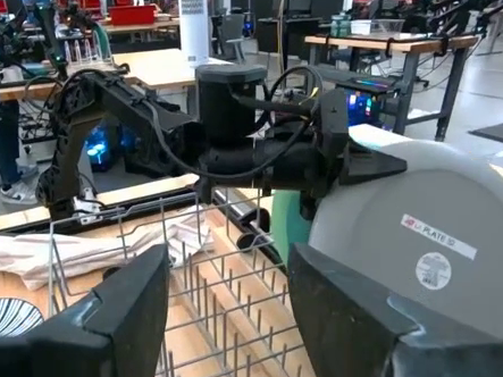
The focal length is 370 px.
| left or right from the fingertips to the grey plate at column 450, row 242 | right |
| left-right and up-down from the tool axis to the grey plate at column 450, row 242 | right: 25.5 cm, then down: 12.1 cm |
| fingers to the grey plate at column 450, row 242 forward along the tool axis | 25.2 cm |
